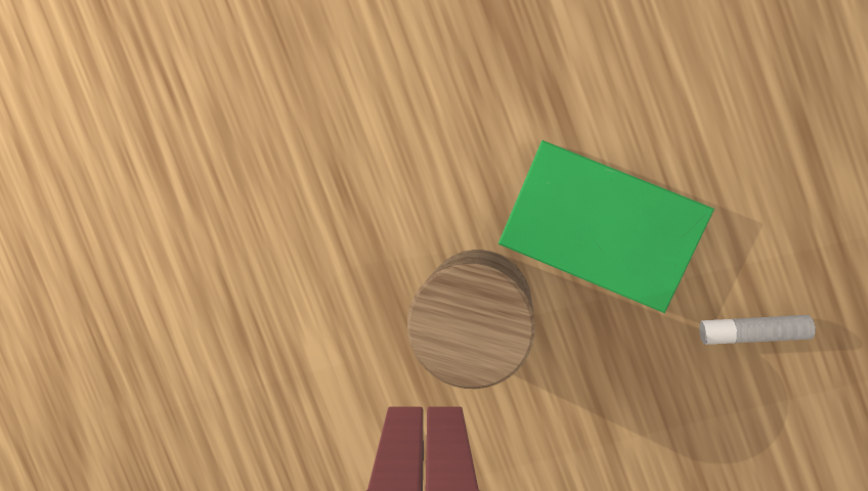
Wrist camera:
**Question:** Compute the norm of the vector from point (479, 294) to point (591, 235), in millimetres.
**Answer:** 64

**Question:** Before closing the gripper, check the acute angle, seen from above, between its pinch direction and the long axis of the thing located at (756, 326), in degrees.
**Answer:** 5

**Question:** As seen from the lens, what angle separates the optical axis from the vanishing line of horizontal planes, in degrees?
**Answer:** 80

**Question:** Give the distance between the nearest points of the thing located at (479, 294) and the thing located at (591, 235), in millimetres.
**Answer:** 5

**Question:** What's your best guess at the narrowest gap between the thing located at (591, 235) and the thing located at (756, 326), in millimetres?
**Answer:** 17

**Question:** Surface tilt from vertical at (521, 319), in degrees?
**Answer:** 90

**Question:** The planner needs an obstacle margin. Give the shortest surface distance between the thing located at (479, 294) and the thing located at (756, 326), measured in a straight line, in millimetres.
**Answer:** 74

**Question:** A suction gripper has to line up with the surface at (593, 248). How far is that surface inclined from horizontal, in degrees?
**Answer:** 0

